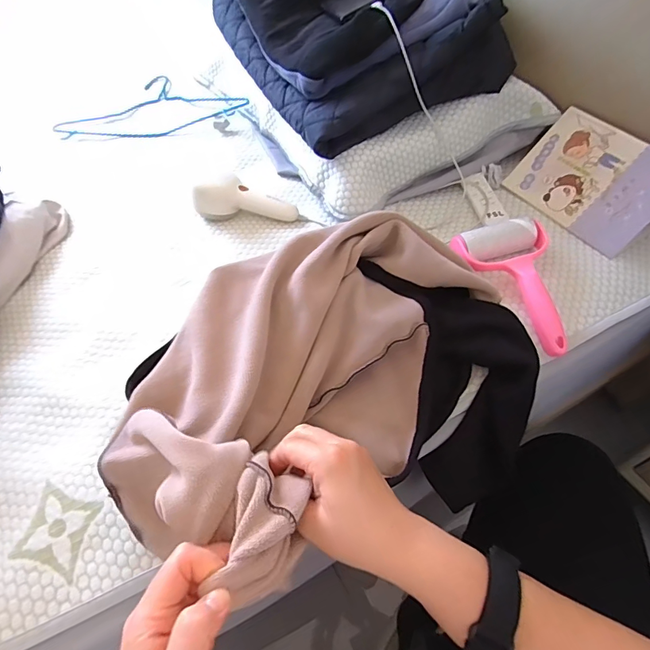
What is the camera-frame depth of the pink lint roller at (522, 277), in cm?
53.6
